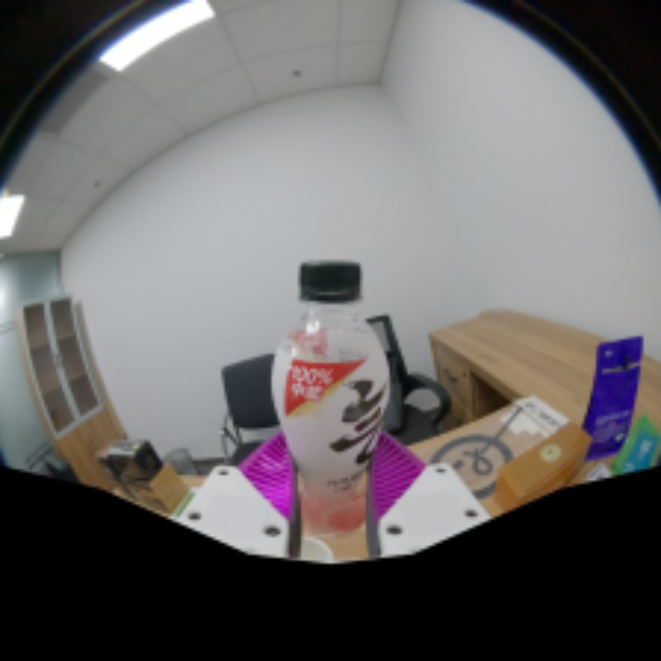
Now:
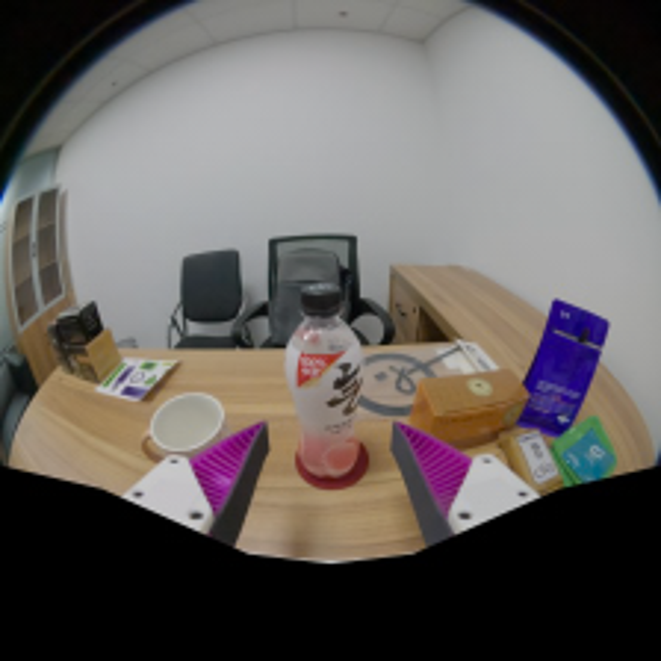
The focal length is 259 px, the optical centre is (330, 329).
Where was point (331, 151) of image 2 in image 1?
[339, 233]
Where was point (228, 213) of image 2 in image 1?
[256, 317]
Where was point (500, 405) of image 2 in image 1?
[570, 462]
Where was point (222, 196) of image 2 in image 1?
[246, 301]
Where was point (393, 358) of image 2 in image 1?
[465, 441]
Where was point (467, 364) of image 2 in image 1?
[532, 423]
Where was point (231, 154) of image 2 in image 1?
[243, 257]
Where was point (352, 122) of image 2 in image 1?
[349, 196]
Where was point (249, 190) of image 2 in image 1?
[271, 290]
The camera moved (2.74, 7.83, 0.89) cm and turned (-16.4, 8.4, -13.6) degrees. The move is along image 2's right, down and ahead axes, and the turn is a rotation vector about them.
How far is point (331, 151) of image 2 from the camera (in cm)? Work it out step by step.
In image 1: (339, 233)
Lens distortion: too large to triangulate
Depth by eye ≈ 125.3 cm
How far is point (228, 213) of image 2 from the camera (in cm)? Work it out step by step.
In image 1: (256, 317)
Lens distortion: too large to triangulate
Depth by eye ≈ 137.9 cm
